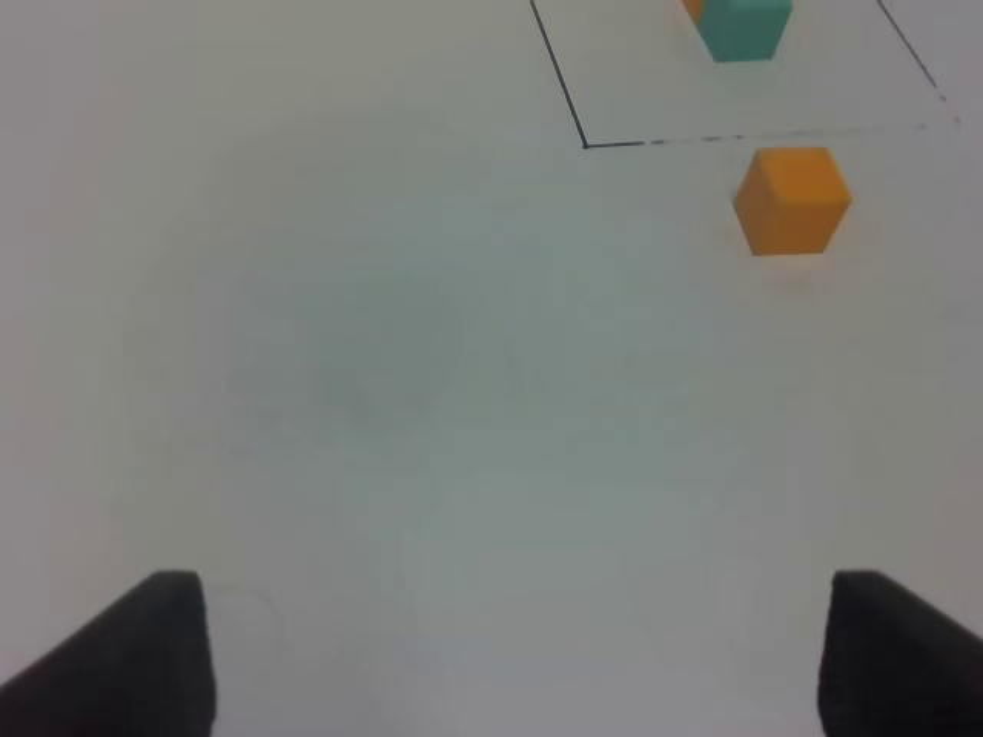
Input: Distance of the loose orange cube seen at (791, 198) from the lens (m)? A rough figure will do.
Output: 0.47
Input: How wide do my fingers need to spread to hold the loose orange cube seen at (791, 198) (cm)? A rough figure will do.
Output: 6
